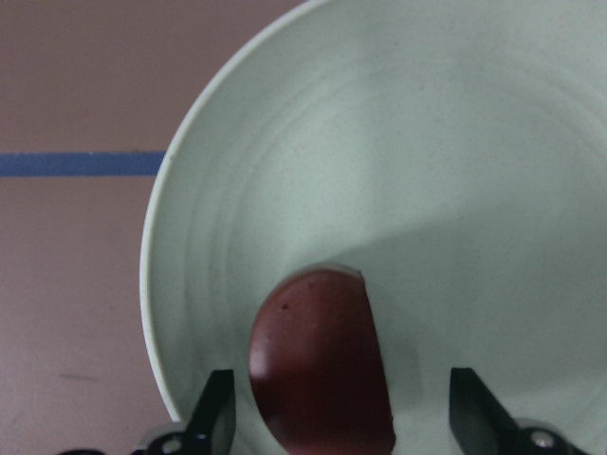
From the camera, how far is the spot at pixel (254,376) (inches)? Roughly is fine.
5 in

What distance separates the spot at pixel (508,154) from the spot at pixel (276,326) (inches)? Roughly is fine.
4 in

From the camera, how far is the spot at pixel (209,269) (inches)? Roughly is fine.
6 in

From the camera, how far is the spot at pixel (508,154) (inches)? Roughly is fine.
6 in

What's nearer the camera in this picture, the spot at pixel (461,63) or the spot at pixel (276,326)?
The spot at pixel (276,326)

